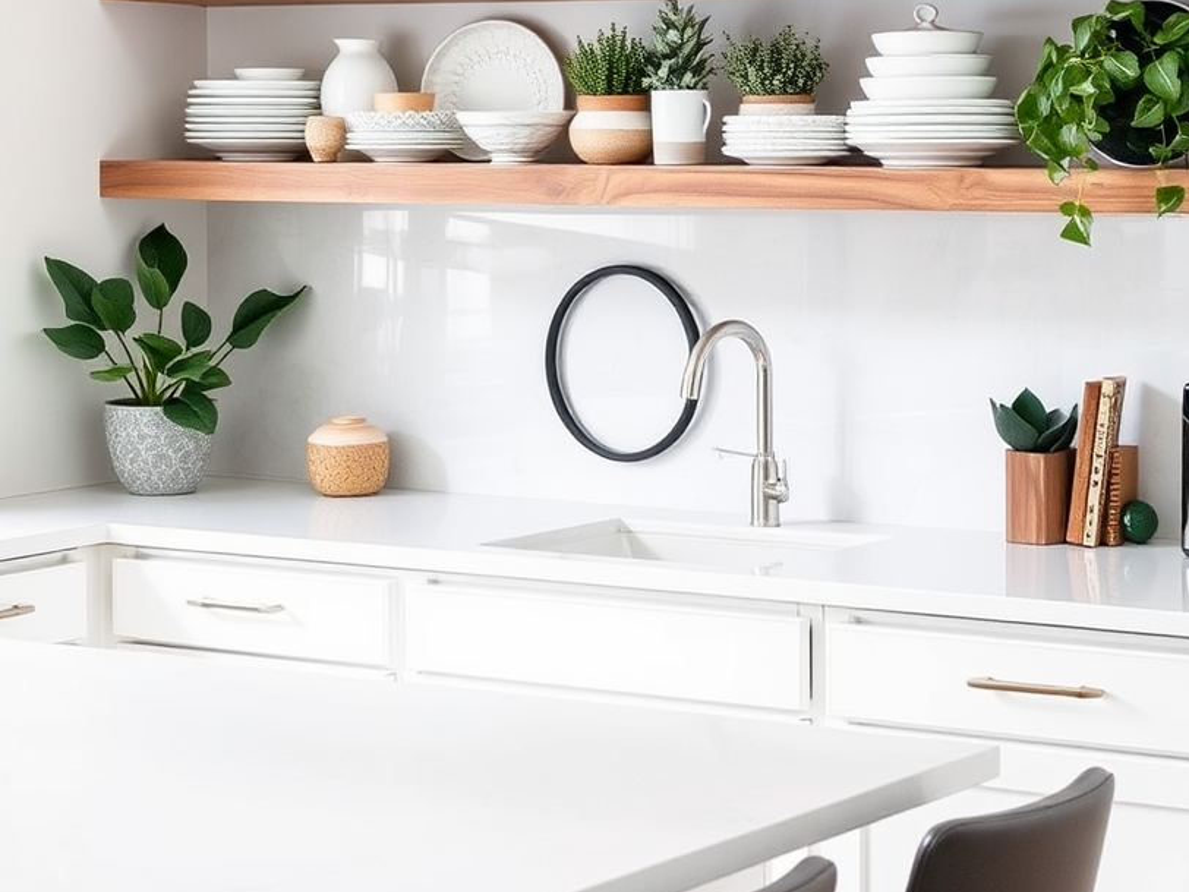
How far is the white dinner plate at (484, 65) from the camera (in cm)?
452.3
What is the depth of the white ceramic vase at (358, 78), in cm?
450.8
